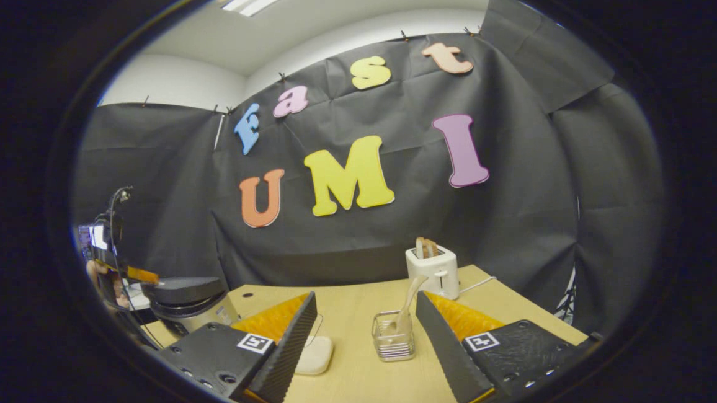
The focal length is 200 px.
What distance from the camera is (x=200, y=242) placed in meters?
0.96

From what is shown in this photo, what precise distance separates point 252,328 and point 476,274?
72.4cm

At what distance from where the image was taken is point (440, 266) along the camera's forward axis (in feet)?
1.50

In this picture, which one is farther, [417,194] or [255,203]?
[255,203]

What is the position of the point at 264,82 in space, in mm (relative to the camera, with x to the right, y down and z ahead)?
(-742, -1098, 1244)

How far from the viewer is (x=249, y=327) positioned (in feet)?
0.24

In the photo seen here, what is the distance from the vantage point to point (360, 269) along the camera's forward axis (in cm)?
77.3

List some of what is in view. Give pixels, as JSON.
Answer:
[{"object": "wooden spoon", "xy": [407, 304]}, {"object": "clear chopstick holder", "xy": [392, 343]}]

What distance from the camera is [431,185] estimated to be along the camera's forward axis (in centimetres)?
69.8

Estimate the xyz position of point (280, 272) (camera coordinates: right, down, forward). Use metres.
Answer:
(-0.390, 0.386, 0.896)

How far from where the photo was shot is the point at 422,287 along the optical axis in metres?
0.47

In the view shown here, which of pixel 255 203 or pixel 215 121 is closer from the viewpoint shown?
pixel 255 203

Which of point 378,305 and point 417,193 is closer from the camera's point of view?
point 378,305

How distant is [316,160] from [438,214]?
22.32 inches

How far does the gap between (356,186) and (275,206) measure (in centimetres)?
43.3

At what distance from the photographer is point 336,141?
854mm

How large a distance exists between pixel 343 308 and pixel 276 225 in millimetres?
557

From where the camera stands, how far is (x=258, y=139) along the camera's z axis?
1.05m
